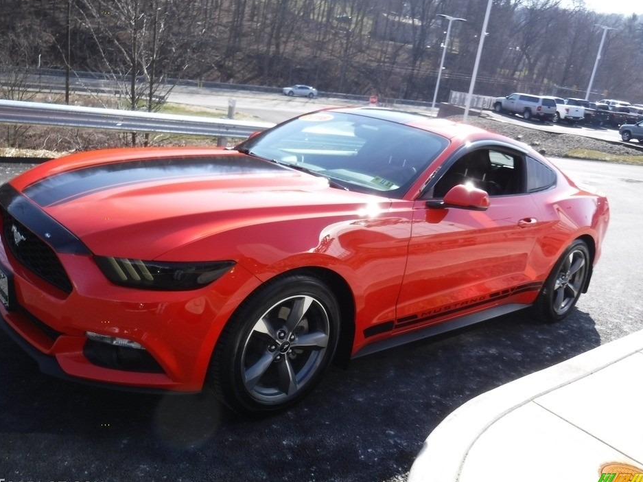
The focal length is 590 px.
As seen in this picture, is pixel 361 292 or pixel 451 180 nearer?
pixel 361 292

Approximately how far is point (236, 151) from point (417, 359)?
2.00m

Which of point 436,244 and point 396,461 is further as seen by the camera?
point 436,244

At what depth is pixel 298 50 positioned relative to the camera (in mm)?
69628

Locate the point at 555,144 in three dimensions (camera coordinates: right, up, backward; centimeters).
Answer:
(1148, 473, -2887)

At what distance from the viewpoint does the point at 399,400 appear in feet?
11.3

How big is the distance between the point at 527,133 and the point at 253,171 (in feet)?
99.6

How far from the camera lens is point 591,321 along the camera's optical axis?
5.26 metres

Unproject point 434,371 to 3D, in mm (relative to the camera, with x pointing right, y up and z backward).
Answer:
(752, -864, -3899)

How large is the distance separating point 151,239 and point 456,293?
2.13 meters

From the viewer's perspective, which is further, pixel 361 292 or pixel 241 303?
pixel 361 292

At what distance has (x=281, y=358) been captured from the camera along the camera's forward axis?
303 centimetres

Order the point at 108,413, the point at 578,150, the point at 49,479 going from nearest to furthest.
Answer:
the point at 49,479 → the point at 108,413 → the point at 578,150

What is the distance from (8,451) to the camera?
8.14 feet

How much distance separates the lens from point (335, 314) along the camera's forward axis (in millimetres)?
3143

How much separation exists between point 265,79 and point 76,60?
72.3ft

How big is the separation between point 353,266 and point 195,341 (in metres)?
0.95

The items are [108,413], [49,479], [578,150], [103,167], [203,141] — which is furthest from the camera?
[578,150]

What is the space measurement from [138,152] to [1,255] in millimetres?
1189

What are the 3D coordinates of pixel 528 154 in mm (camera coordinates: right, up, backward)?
(1673, 701, -4748)

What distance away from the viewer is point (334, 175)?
382 centimetres

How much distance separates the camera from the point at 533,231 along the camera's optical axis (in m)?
4.41

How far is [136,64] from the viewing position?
13642 mm
